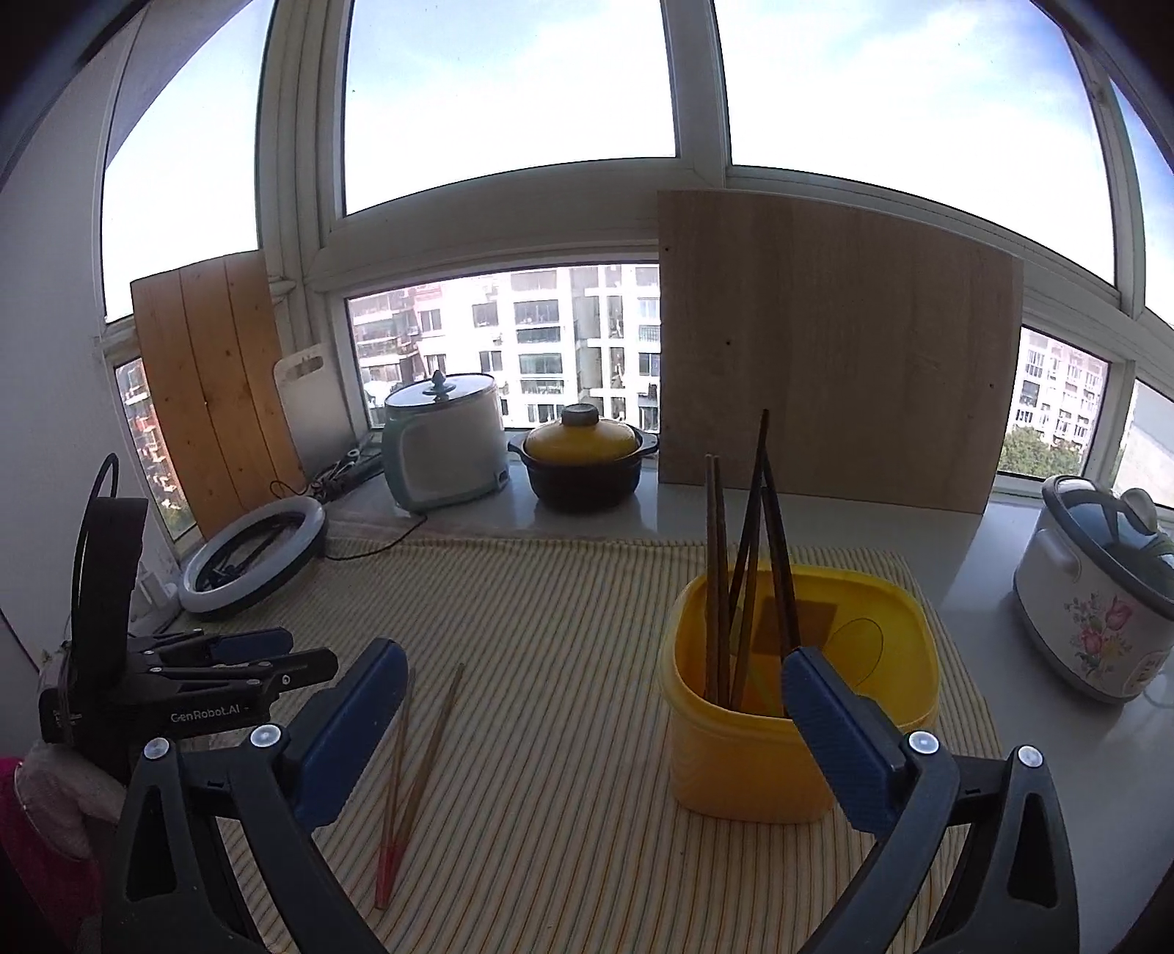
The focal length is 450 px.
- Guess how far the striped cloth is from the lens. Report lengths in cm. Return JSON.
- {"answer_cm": 23.7}
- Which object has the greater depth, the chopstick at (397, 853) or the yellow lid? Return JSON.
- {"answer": "yellow lid"}
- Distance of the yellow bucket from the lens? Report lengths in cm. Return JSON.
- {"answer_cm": 18.4}
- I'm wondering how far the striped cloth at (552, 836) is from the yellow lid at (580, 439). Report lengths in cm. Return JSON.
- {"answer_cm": 44.1}
